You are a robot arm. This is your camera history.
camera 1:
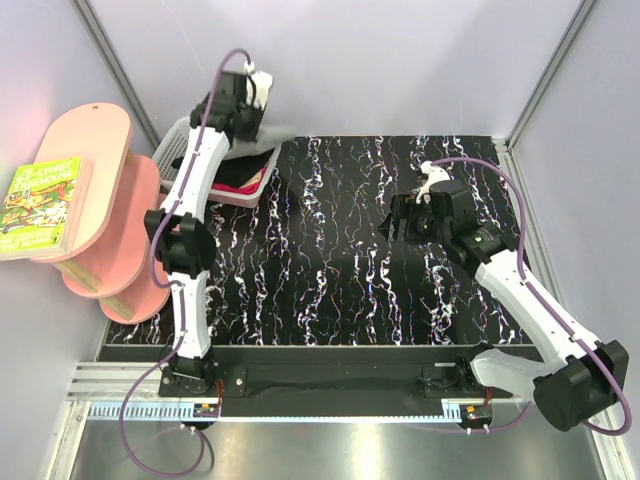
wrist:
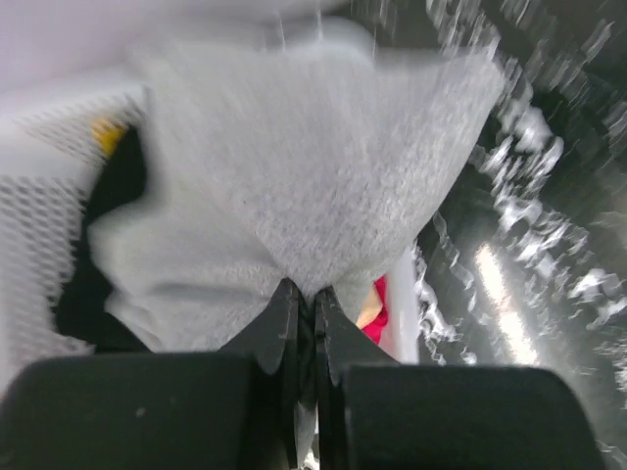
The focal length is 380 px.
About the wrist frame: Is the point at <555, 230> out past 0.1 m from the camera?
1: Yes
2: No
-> 1: Yes
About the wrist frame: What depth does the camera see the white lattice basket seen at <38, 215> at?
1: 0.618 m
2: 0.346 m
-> 2: 0.346 m
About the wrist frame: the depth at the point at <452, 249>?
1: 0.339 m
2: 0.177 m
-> 1: 0.339 m
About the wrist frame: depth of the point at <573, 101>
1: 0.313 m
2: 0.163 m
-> 1: 0.313 m
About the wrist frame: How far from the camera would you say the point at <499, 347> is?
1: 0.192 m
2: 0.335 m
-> 2: 0.335 m
